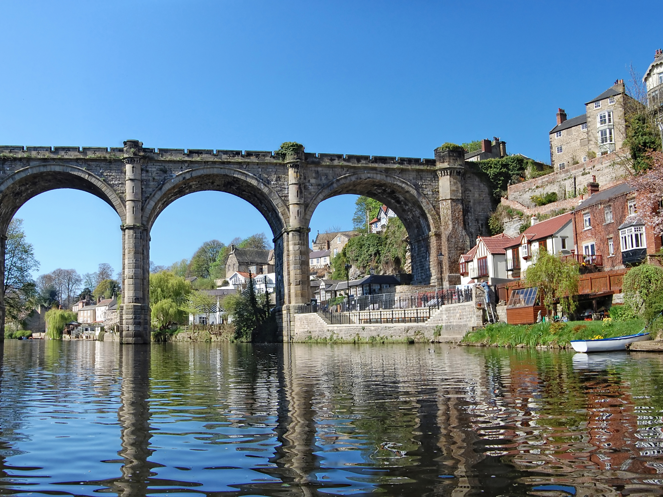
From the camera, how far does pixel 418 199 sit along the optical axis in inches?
1761

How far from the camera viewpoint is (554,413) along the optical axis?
802 centimetres

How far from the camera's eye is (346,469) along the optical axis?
207 inches

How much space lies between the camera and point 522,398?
9.62m

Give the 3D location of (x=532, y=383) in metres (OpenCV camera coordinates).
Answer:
(3.41, 2.31, 11.74)

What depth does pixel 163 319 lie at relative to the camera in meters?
57.2

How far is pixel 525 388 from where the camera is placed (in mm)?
10927

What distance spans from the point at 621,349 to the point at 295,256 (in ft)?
78.0

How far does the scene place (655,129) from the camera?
37.7 metres

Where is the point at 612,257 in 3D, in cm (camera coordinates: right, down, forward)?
(1406, 46, 3467)

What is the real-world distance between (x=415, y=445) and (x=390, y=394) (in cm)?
430

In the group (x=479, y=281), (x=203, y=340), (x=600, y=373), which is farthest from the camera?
(x=203, y=340)

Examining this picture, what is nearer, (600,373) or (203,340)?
(600,373)

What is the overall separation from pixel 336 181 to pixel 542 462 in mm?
38474

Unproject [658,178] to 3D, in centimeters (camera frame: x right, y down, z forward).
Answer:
(1511, -324, 3212)

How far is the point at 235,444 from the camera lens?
6.42 m

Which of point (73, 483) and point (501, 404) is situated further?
point (501, 404)

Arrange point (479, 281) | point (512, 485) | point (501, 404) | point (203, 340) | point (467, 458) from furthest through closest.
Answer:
point (203, 340) > point (479, 281) > point (501, 404) > point (467, 458) > point (512, 485)

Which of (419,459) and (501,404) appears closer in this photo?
(419,459)

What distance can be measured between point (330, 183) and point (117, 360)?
923 inches

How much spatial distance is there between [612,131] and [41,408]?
62753 mm

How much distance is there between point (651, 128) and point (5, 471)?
128 feet

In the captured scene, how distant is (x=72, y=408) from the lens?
29.9 ft
